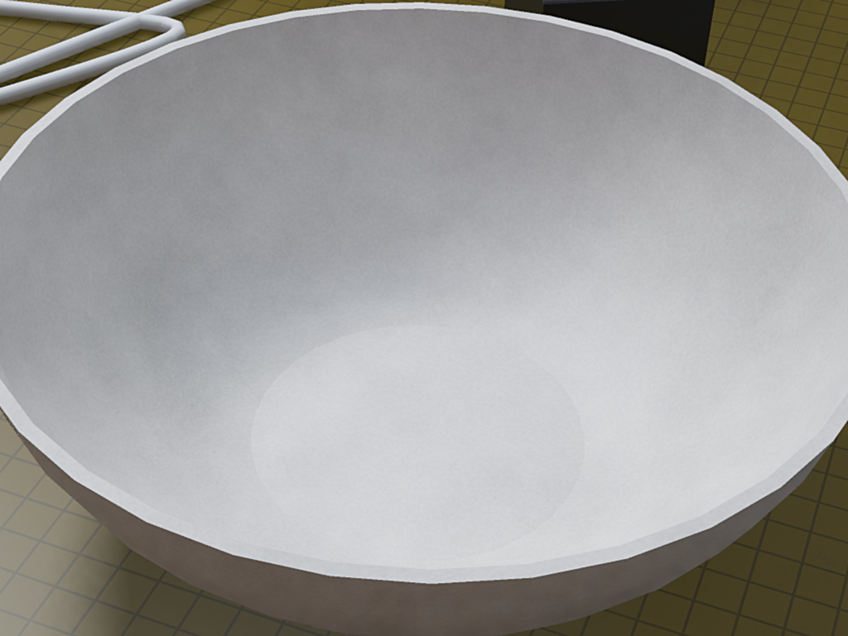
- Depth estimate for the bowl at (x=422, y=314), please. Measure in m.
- 0.40 m
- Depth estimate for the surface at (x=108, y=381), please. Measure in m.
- 0.36 m
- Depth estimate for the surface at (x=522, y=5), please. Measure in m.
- 0.47 m
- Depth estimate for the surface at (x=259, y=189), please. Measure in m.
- 0.40 m
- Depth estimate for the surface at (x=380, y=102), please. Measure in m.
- 0.41 m
